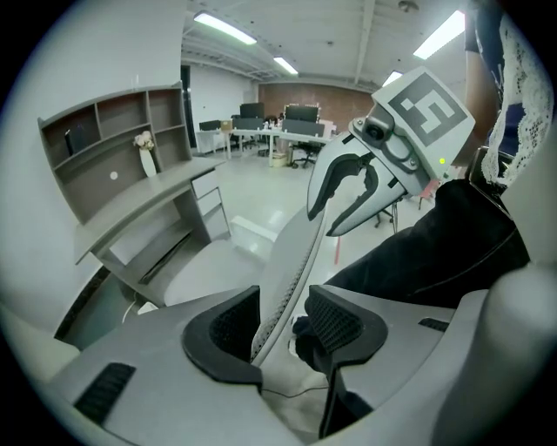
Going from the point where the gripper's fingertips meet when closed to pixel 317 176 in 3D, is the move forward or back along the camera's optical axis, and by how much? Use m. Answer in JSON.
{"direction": "forward", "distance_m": 0.041}

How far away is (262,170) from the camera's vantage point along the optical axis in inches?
106.17

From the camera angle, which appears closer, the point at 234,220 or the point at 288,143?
the point at 234,220

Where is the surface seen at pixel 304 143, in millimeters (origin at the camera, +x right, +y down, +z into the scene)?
(562, -1938, 2923)

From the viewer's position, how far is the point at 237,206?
5.562 feet

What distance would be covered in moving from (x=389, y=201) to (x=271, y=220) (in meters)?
1.428

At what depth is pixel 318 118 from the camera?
1977 millimetres

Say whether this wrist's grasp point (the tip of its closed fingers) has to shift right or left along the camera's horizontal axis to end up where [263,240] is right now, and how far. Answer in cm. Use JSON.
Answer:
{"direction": "left", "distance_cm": 9.7}

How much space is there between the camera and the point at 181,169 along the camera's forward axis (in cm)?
69.8

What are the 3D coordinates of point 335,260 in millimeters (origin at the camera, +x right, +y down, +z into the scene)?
(489, 342, 1113)

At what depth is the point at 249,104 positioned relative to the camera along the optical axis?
2204 mm

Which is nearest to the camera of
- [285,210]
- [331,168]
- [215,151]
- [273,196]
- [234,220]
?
[331,168]

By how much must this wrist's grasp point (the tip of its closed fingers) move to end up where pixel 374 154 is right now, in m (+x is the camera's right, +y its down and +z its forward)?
(0.090, -0.124, 0.002)

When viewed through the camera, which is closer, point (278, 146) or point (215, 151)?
point (278, 146)

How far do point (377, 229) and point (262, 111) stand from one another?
2.973 metres

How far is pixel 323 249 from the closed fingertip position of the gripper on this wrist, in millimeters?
1175

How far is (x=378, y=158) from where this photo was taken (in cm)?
11.1

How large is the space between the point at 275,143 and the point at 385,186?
10.713ft

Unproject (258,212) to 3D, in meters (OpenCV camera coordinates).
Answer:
(-0.291, -0.126, 1.631)

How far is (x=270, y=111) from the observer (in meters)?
4.524

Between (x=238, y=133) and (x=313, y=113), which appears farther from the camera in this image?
(x=238, y=133)

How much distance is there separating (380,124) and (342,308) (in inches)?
5.71

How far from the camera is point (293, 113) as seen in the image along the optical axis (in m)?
2.057

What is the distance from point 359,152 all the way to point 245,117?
3.327m

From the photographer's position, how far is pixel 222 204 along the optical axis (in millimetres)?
999

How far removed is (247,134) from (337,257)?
3039mm

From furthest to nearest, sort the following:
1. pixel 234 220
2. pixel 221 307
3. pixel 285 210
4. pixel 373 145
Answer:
1. pixel 285 210
2. pixel 234 220
3. pixel 373 145
4. pixel 221 307
